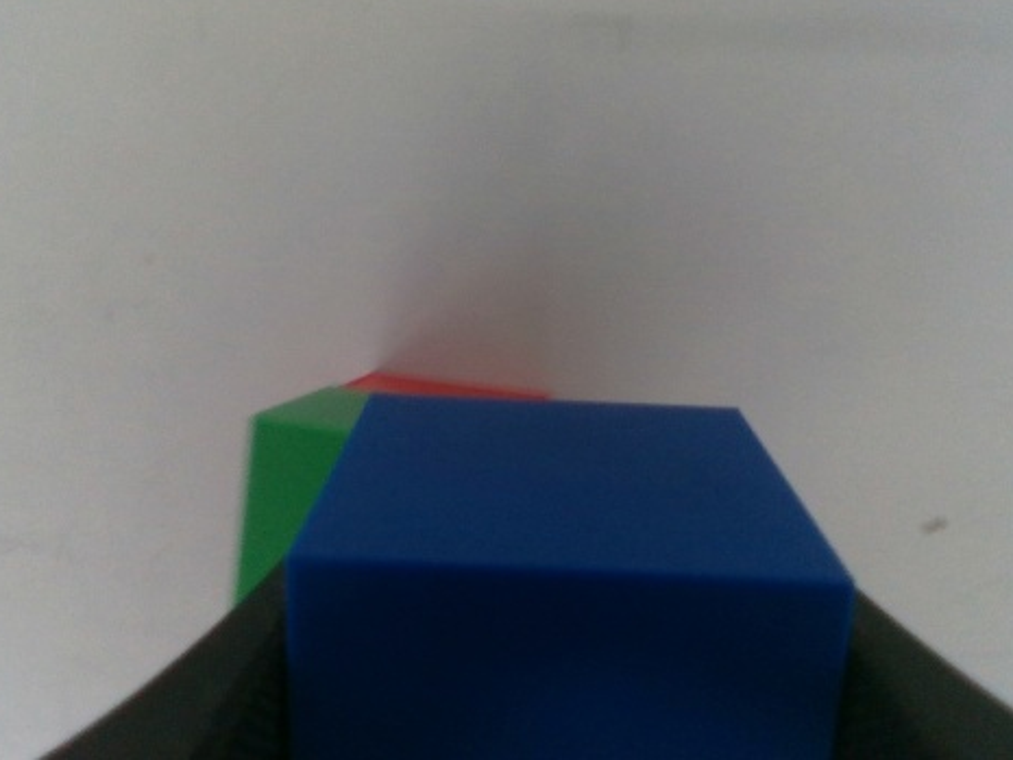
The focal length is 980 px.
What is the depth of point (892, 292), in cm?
25.5
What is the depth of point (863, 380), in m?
0.257
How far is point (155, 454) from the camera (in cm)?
27.4
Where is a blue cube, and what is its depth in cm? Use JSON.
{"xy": [571, 589], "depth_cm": 9.8}
